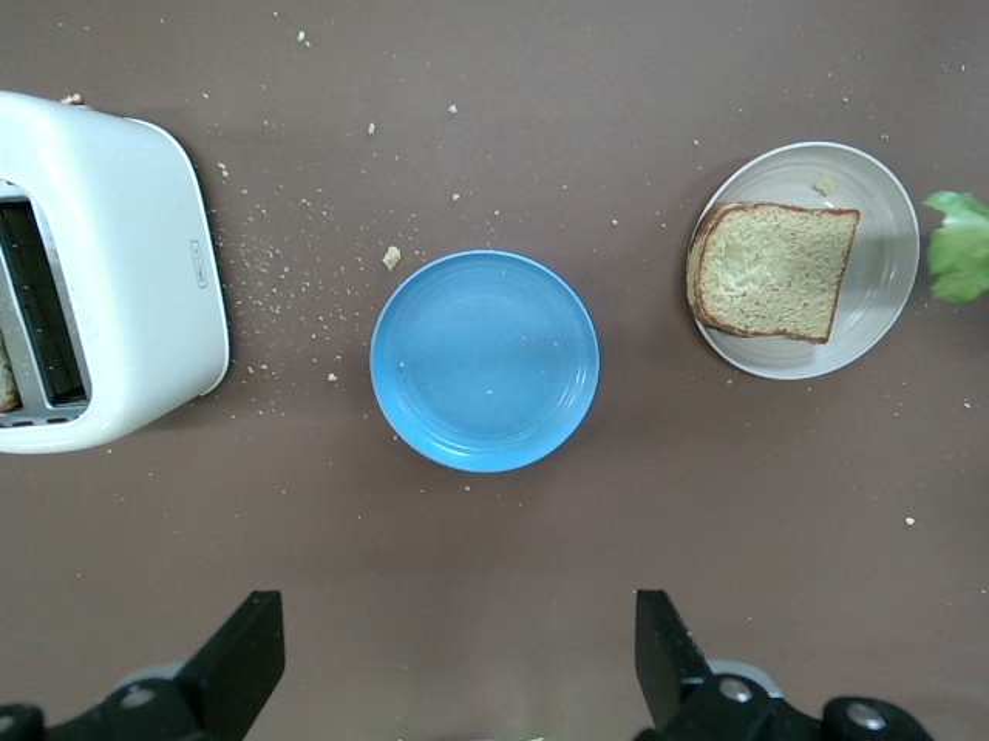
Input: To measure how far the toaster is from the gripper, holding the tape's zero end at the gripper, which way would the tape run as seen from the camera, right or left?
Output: left
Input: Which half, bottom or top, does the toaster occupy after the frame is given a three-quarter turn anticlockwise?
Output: top
